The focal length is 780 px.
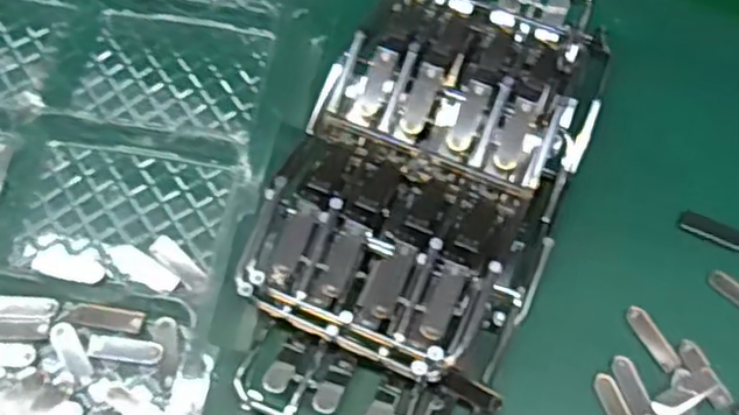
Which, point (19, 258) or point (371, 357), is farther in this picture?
point (19, 258)

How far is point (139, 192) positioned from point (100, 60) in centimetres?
7.3

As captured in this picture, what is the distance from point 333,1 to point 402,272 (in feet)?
0.490

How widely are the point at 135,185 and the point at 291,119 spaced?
0.233ft

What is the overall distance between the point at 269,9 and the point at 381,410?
0.641ft

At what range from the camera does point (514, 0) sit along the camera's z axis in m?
0.335

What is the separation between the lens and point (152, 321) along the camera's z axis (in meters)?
0.309

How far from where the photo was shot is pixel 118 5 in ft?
1.219

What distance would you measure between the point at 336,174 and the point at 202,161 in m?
0.071

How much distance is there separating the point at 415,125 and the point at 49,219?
0.156 m

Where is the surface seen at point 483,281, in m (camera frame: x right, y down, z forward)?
(0.041, 0.027, 0.276)

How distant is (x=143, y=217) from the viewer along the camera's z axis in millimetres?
327

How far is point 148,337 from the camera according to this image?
308mm

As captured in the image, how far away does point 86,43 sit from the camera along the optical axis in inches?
14.39

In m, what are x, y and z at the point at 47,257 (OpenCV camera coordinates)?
(-0.129, 0.020, 0.323)

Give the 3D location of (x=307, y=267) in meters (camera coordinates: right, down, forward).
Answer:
(-0.023, 0.022, 0.291)

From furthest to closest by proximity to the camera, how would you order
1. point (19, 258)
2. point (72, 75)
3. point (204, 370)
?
point (72, 75)
point (19, 258)
point (204, 370)

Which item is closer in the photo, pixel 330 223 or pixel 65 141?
pixel 330 223

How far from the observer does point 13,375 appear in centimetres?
30.1

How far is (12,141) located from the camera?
0.343 meters

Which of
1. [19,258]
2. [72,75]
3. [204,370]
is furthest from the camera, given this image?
[72,75]

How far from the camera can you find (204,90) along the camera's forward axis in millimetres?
353

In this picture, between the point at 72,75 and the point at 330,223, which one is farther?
the point at 72,75
